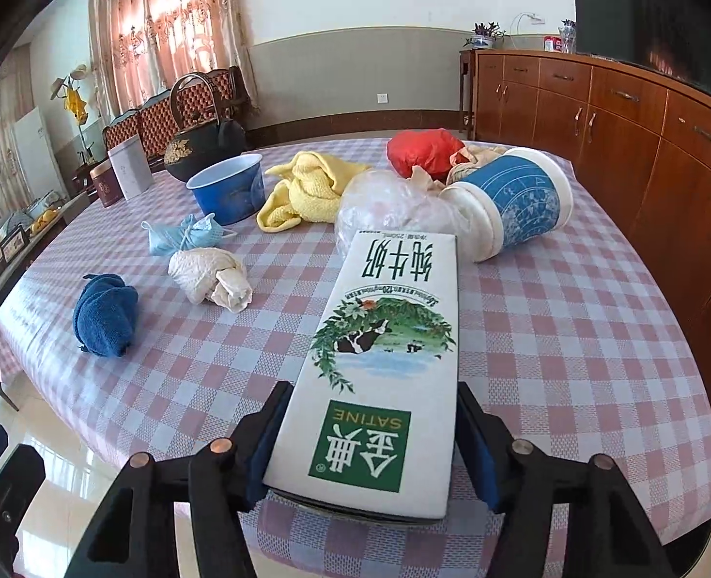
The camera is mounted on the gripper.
[request] Quick one: depth of the light blue face mask located at [185, 234]?
[reply] Depth: 22.5 cm.
[request] Quick one: depth of pixel [536, 126]?
[reply] Depth: 111.2 cm.
[request] Quick one: depth of the white crumpled wad located at [209, 278]?
[reply] Depth: 17.0 cm.
[request] Quick one: depth of the milk carton located at [380, 363]?
[reply] Depth: 9.6 cm.
[request] Quick one: depth of the blue-and-white cup located at [517, 203]?
[reply] Depth: 15.6 cm.
